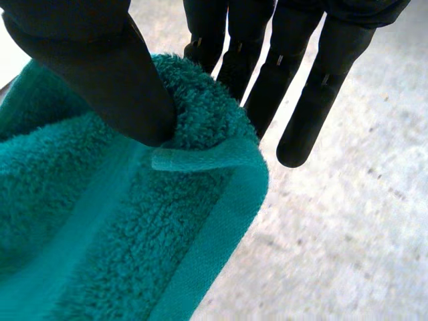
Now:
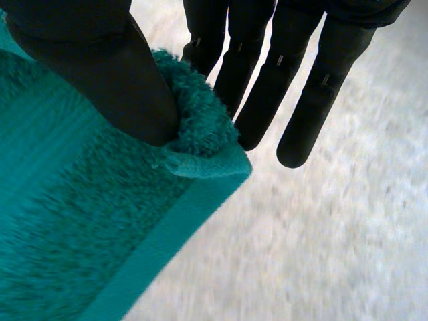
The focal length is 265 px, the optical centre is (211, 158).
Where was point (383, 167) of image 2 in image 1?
out of view
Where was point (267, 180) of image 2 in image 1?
[340, 228]
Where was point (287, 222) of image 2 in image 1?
[369, 272]
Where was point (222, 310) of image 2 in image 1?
out of view
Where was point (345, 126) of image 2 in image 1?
[415, 160]
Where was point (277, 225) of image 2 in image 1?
[358, 276]
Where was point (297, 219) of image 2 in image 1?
[380, 268]
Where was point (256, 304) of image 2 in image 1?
out of view
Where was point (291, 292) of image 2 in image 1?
out of view
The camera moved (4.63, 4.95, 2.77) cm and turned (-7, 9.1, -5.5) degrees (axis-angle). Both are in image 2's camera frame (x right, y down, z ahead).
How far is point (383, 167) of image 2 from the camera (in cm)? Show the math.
Match in image 1: out of view, so can't triangulate
Depth ≈ 66.7 cm
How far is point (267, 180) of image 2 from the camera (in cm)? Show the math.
Match in image 1: (340, 228)
Lens distortion: small
With the camera's turn undone = (340, 228) rotated by (7, -9.1, 5.5) degrees = (284, 200)
Disparity in y = 200 − 180 = 20 px
Pixels from centre = 200 − 158 = 42 px
Depth = (focal length × move down − pixels from centre × move ahead) / disparity = (265 × 4.95 − 42 × 2.77) / 20 = (1311.75 − 116.34) / 20 = 1195.41 / 20 = 59.8 cm
